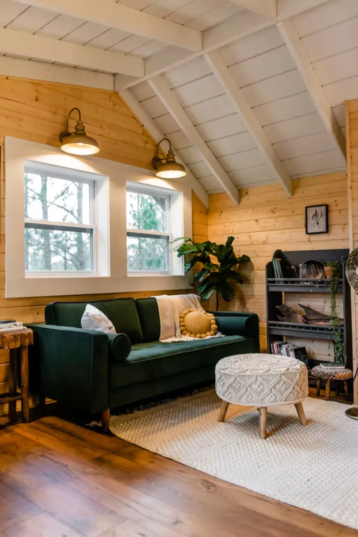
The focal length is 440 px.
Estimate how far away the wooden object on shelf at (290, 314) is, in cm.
425.0
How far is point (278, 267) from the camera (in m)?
4.293
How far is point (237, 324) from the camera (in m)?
4.098
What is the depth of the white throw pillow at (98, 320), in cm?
330.1
